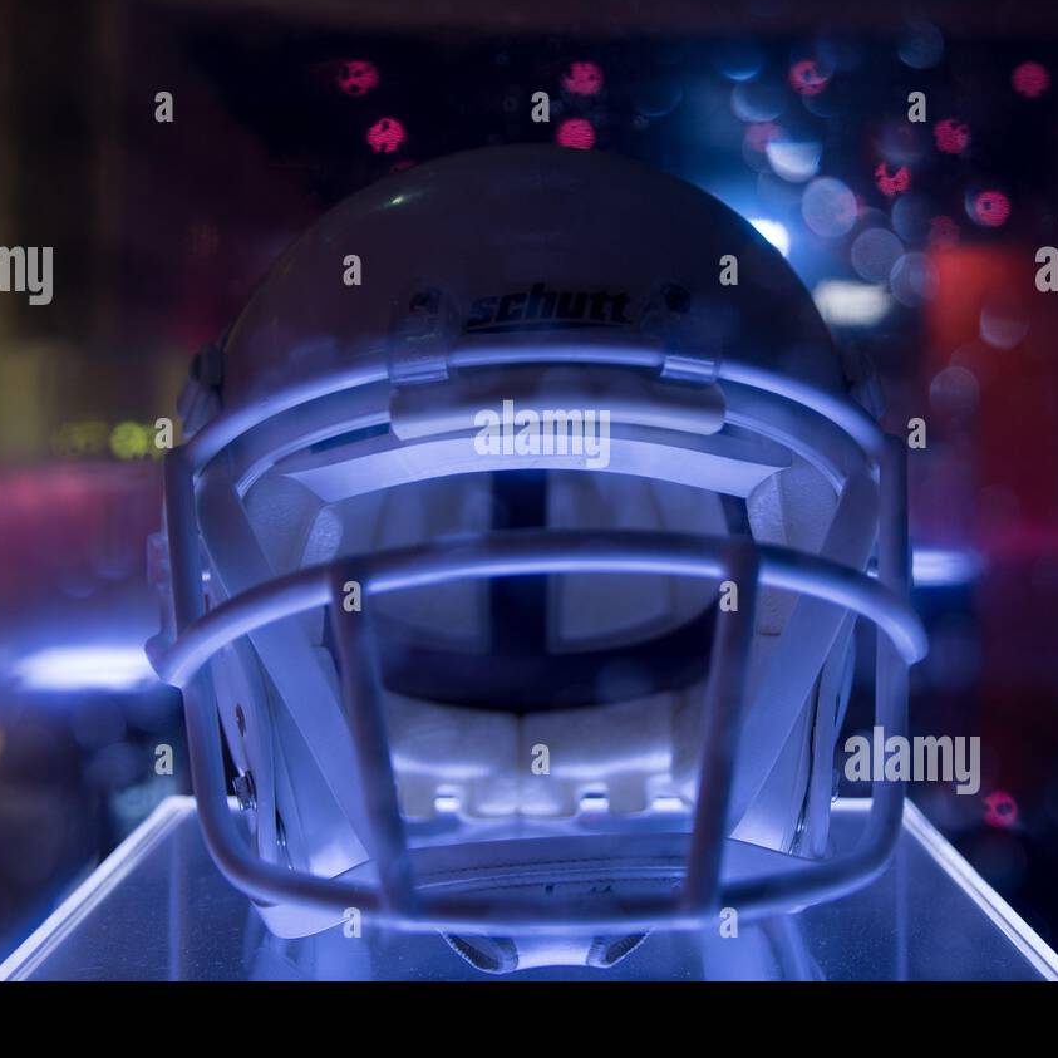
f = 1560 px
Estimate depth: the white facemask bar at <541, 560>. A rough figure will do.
44cm

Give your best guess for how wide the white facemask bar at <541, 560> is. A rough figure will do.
23cm

